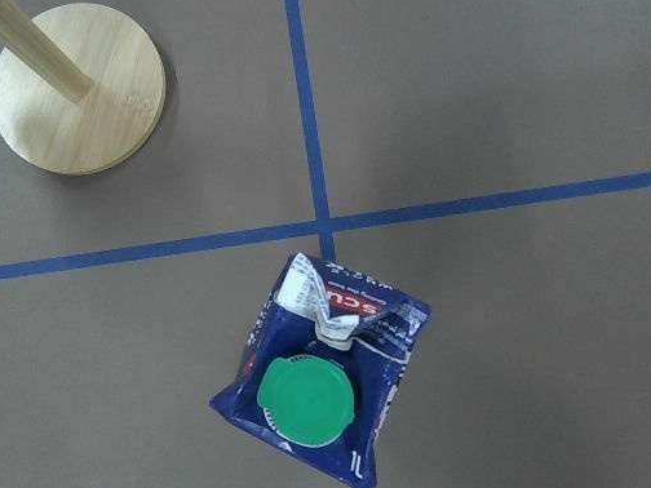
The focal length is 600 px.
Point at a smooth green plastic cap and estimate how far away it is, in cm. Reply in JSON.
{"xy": [306, 394], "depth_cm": 21.7}
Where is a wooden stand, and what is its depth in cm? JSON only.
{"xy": [80, 112], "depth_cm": 43.0}
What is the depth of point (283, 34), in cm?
44.2
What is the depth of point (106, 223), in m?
0.432
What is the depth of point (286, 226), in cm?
42.5
